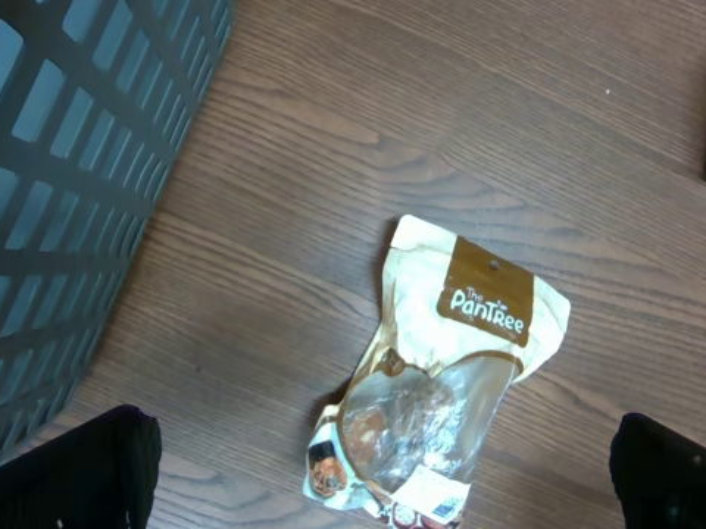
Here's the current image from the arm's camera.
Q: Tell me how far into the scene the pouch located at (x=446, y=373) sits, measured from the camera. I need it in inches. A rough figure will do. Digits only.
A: 13
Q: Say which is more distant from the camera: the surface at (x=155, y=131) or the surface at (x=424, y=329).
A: surface at (x=424, y=329)
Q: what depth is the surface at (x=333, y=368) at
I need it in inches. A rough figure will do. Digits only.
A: 14
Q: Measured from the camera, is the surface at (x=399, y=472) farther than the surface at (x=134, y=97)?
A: Yes.
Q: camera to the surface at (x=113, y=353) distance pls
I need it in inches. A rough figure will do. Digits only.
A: 14
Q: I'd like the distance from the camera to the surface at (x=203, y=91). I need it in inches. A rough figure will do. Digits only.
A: 14
